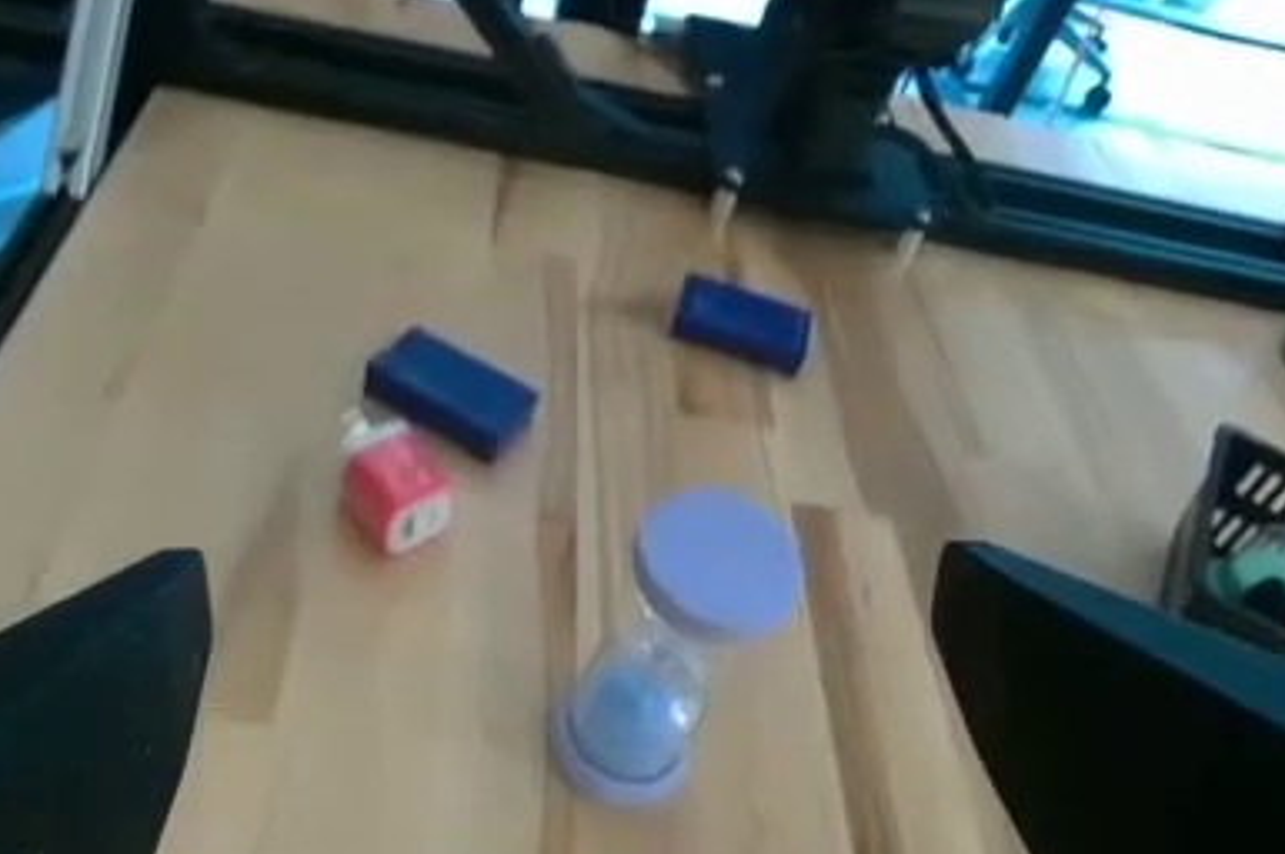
Q1. What's the biggest dimension of the red block?
[1] 3.9 inches [2] 2.1 inches
A1. 2

Q2. Compared to 3 inches, is the red block wider?
[1] Yes [2] No
A2. 2

Q3. Work out which of the hourglass and the red block is closer to the camera.
[1] the red block [2] the hourglass
A3. 2

